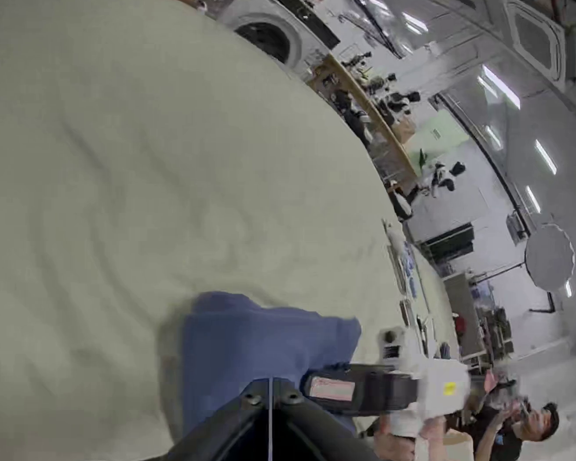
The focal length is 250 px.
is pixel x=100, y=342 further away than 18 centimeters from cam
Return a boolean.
False
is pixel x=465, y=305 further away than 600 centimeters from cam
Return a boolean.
False
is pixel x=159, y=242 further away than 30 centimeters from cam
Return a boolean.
False
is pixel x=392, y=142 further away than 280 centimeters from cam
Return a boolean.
False
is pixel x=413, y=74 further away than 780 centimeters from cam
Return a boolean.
False
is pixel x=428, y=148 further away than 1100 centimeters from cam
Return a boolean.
False
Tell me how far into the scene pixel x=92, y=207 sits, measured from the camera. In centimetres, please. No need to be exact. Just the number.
15
